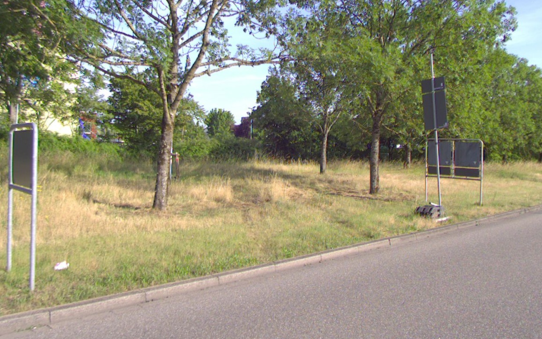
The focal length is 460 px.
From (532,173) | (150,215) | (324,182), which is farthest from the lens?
(532,173)

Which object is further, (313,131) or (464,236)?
(313,131)

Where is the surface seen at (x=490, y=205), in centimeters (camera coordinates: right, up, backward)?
(613, -95, -1346)

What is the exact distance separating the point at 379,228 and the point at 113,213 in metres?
5.89

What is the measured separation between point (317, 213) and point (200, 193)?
4223 mm

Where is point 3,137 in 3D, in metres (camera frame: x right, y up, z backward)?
(-15.13, 1.72, -25.25)

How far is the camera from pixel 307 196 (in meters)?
15.8

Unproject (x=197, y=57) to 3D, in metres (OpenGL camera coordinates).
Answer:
(-1.69, 2.45, -10.42)

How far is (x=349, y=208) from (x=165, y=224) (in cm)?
533

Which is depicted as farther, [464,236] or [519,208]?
[519,208]

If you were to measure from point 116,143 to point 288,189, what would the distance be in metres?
17.1

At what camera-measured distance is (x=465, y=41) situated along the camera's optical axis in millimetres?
15474

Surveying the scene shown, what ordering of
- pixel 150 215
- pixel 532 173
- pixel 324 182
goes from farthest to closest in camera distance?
1. pixel 532 173
2. pixel 324 182
3. pixel 150 215

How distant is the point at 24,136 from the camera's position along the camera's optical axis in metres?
25.8

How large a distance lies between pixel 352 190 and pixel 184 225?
1044 cm

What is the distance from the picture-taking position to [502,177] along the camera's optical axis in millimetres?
29415

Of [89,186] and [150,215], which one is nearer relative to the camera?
[150,215]

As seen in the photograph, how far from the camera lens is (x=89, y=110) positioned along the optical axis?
28431 mm

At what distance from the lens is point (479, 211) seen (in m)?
12.3

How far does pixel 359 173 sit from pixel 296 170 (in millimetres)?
3780

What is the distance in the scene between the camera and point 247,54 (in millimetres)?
10911

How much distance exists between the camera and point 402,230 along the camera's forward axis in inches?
362

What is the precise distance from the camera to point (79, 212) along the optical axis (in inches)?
382
